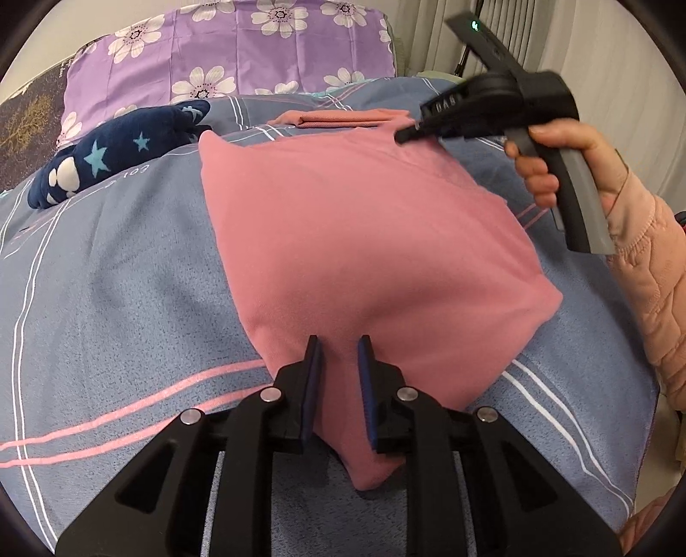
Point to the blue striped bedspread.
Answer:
(107, 300)

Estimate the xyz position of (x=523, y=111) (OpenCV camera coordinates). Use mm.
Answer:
(125, -114, 120)

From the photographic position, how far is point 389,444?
63mm

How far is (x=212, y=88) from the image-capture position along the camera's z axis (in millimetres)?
675

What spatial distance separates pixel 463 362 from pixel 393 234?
0.08 m

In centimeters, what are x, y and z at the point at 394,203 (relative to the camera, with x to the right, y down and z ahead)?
(3.6, -4.9, 16.7)

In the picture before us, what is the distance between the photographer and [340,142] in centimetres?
23.2

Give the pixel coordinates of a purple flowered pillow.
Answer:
(240, 56)

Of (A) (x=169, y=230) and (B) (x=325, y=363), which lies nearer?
(B) (x=325, y=363)

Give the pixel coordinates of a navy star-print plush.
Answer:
(116,150)

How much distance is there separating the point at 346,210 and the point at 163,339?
0.415 feet

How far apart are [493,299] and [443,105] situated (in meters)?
0.15

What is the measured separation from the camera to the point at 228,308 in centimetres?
12.8

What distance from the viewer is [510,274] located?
0.473ft

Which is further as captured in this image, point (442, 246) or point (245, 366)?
point (442, 246)

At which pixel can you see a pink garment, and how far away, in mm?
(356, 240), 138 mm

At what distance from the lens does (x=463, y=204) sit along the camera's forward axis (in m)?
0.17

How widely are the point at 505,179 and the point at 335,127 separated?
0.770ft

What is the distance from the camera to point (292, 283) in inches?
4.93

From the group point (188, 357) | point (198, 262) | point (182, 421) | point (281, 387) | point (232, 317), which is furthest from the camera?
point (198, 262)

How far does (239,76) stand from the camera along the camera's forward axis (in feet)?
2.31
